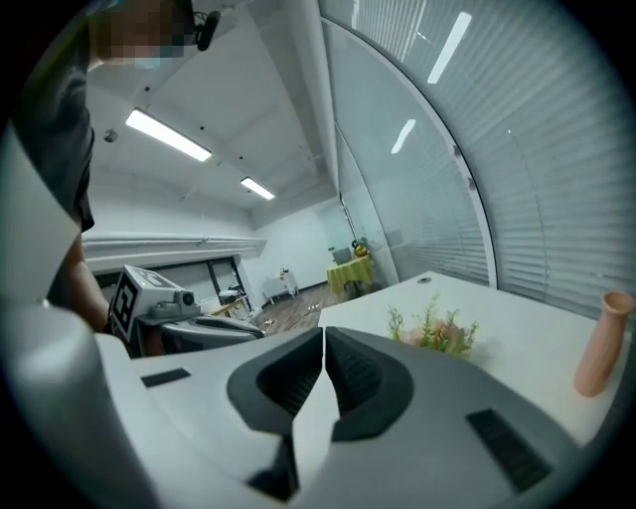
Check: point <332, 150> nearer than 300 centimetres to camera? Yep.
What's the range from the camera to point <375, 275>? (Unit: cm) 261.8 centimetres.
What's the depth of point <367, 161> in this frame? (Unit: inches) 41.6 inches.
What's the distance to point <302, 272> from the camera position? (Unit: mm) 4264 millimetres.
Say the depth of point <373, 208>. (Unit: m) 1.378 metres.
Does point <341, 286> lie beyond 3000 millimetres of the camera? Nope.
